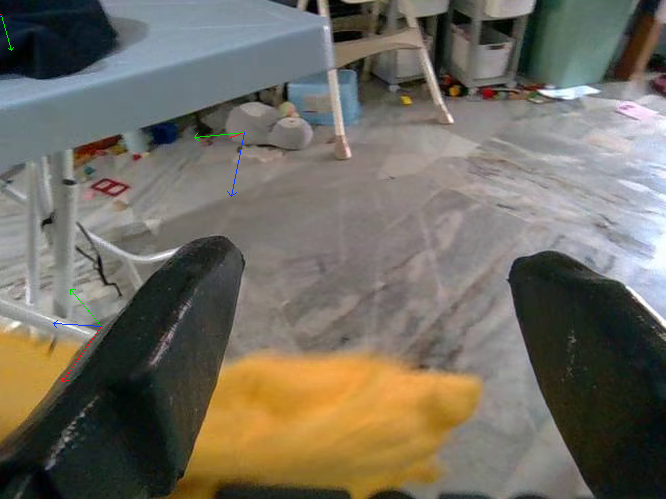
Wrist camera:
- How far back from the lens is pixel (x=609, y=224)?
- 1243 mm.
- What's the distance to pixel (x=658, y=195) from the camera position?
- 1329 mm.
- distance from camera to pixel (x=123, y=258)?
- 1038 mm.
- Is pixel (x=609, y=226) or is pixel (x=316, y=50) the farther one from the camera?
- Pixel (x=609, y=226).
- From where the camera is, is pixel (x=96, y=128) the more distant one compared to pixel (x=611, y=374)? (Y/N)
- Y.
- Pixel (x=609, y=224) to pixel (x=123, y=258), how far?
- 1356 mm.
